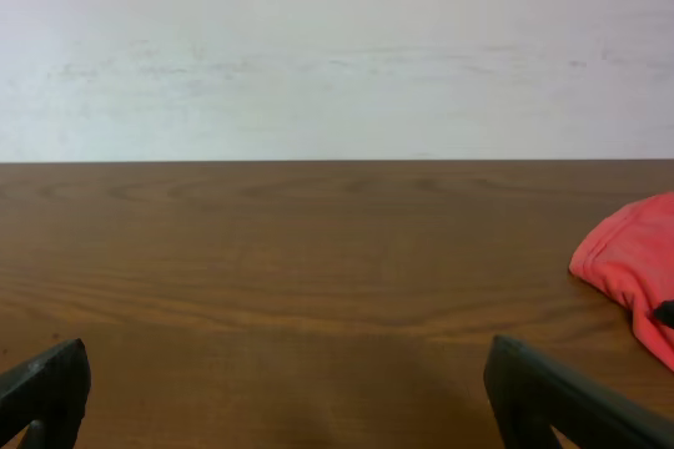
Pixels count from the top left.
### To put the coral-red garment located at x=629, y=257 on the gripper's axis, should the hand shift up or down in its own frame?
down

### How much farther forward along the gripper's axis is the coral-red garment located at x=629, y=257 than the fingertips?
around 23.2 cm

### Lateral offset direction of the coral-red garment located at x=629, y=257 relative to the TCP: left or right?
right

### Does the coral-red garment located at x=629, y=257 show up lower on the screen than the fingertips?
no

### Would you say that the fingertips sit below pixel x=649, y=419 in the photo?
no

